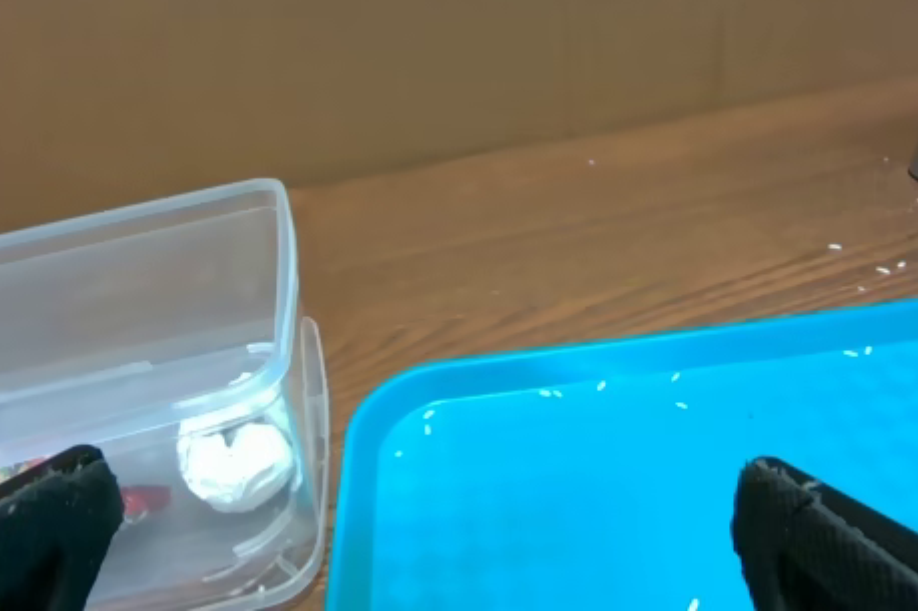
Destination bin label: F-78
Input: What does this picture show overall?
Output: A gripper's dark fingers reach over a wooden surface holding a clear plastic container and a blue tray with small white grains scattered about.
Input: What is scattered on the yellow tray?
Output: The tray is blue; small white grains are on it.
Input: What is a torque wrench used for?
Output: It is used to tighten a bolt or nut to a set amount of torque.
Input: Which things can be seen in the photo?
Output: A clear plastic container with a crumpled white item and something red inside, a blue tray, small white grains, a wooden surface and two dark gripper fingers.
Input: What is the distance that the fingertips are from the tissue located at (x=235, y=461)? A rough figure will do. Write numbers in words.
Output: two hundred sixteen millimetres
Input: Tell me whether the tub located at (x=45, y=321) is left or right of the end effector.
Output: left
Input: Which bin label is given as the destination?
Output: The destination bin label is F-78.
